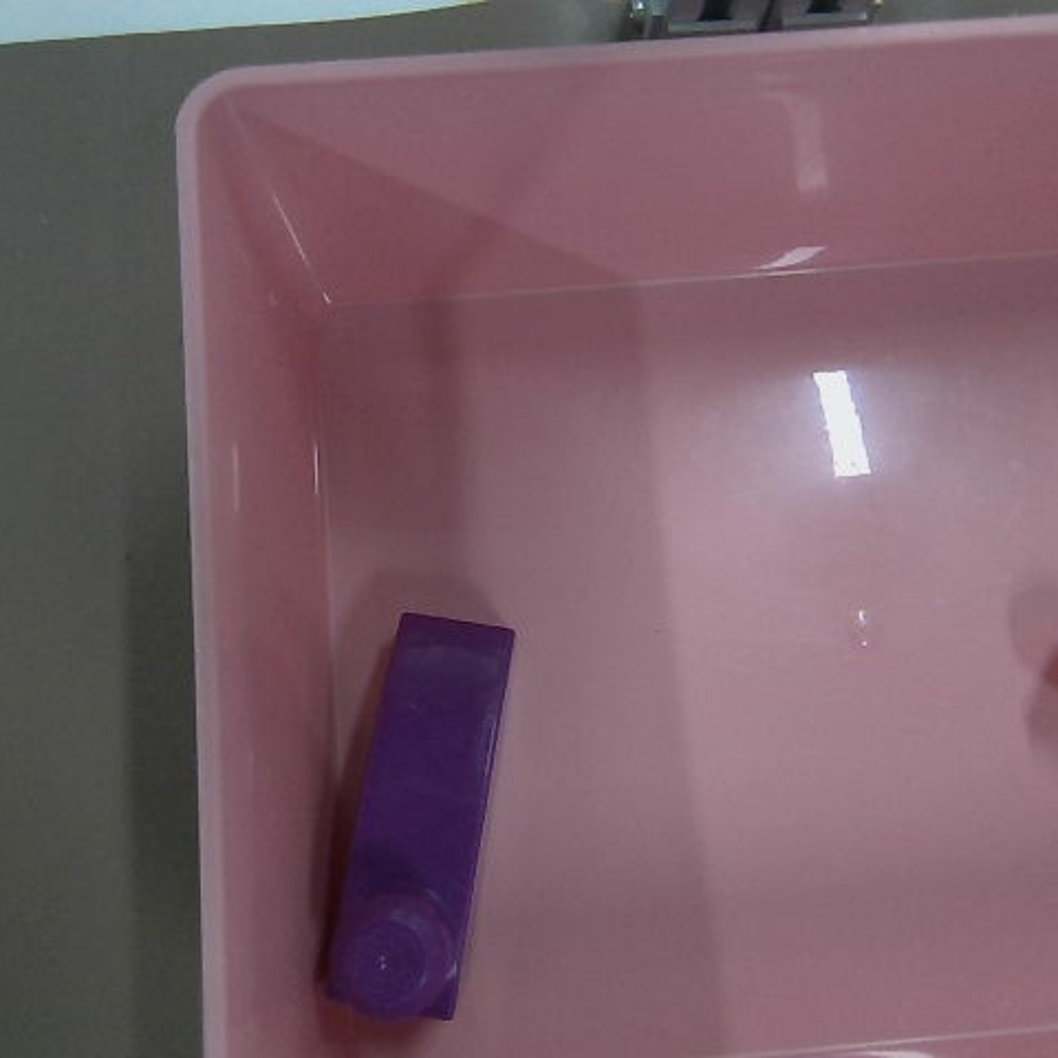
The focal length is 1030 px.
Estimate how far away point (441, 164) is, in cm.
24.5
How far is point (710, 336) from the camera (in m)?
0.309
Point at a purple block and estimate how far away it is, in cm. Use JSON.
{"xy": [404, 913], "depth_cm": 22.6}
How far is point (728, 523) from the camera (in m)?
0.299
